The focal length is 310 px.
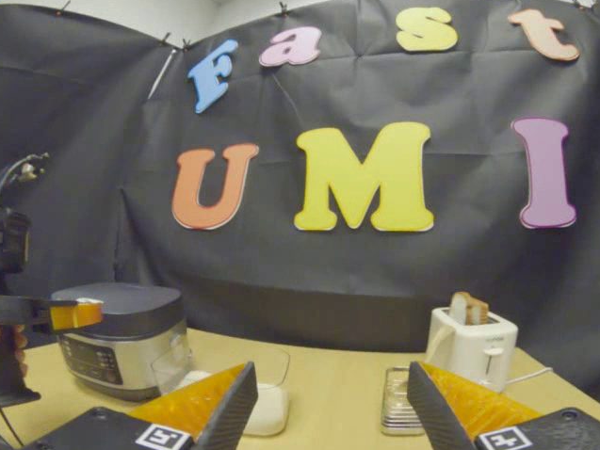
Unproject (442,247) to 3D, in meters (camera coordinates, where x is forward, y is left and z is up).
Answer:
(0.646, -0.320, -0.051)

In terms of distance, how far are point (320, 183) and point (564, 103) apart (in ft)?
2.36

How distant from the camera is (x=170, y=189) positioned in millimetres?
1035

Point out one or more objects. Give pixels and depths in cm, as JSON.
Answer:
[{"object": "white toaster", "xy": [469, 346], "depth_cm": 40.7}]

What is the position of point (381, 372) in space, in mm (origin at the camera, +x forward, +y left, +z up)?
(578, -172, -356)

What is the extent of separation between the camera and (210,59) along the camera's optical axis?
1.13 meters

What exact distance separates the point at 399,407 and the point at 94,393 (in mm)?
526

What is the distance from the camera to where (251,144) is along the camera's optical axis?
94.3cm

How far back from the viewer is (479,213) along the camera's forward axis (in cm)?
61.2

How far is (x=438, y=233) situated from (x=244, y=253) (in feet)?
1.70

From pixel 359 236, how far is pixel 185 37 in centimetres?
153.7

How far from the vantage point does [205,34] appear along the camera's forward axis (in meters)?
1.24

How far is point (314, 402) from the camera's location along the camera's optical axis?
1.491ft

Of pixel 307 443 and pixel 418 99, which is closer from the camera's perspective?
pixel 307 443

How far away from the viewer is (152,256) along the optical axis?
101.3 centimetres

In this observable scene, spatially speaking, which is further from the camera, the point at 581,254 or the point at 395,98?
the point at 395,98

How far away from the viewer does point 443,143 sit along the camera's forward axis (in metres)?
0.67

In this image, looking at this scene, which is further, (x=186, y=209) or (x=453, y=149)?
(x=186, y=209)
